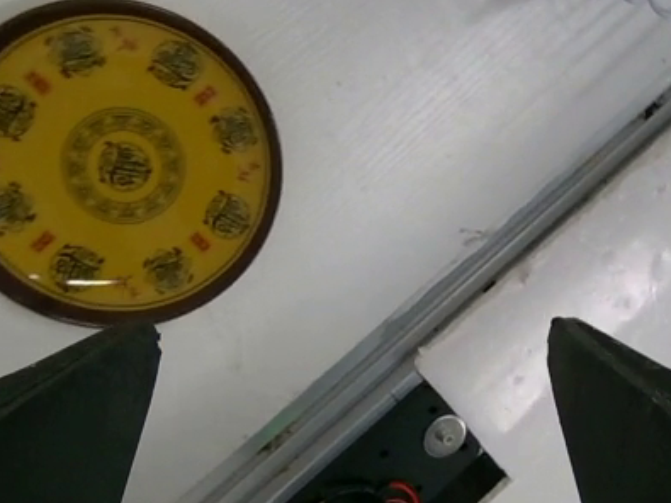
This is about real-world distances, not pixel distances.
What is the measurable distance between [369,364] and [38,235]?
0.193 m

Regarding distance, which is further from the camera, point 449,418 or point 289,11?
point 449,418

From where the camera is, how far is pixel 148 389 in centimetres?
15.2

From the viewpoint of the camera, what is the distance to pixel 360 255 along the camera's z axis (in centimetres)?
37.4

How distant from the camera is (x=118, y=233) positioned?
325 mm

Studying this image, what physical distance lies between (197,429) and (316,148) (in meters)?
0.167

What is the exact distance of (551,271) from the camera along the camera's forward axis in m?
0.413

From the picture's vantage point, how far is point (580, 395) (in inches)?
4.96

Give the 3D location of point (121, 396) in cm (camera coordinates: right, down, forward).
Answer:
(-4.3, 2.9, 13.6)

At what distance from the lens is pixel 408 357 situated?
40.3 centimetres

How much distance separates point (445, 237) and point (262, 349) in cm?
12.3

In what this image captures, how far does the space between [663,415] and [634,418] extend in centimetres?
1.1

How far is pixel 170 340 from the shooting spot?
35.2 cm

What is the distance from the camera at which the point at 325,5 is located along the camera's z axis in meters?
0.331

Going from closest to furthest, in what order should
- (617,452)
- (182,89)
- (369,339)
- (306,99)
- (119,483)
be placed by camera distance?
(617,452), (119,483), (182,89), (306,99), (369,339)

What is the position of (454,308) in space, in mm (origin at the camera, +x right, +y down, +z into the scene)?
(73, 35, 404)

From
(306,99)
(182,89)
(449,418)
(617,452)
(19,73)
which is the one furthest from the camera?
(449,418)

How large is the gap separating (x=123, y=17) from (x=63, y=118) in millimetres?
52

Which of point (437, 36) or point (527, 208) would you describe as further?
point (527, 208)

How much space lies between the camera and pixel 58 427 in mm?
109

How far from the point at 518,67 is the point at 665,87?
11.1cm

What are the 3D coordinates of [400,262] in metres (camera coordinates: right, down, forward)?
(0.038, 0.006, 0.383)

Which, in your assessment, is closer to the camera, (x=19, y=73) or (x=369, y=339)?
(x=19, y=73)
